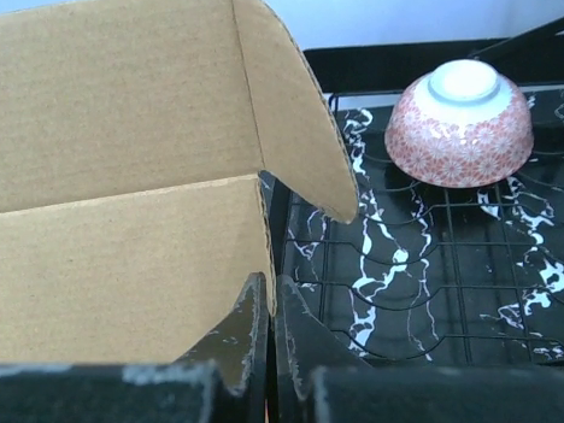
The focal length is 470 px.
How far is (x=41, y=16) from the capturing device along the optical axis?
0.125 metres

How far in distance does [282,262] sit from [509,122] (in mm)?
197

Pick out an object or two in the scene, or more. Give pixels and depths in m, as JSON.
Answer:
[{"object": "upturned pink bowl", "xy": [459, 124], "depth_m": 0.347}, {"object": "paper box", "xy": [66, 160], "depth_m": 0.146}]

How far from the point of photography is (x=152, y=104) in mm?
139

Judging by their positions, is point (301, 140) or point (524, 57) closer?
point (301, 140)

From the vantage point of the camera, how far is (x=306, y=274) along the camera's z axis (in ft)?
1.205

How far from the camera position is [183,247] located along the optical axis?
0.158 meters

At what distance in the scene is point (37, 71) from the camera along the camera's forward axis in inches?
5.19

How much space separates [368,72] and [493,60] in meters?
0.105

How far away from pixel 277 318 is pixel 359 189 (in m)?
0.318

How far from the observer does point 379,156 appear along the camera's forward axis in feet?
1.427

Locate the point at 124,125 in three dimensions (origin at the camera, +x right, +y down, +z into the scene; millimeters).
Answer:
(-47, -26, 141)

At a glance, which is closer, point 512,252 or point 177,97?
point 177,97

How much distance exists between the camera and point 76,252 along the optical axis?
0.518ft

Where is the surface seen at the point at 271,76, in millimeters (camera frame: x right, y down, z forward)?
(-3, -37, 129)

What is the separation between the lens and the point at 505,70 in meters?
0.409

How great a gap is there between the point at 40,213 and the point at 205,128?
6.3 cm

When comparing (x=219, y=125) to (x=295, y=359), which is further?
(x=219, y=125)
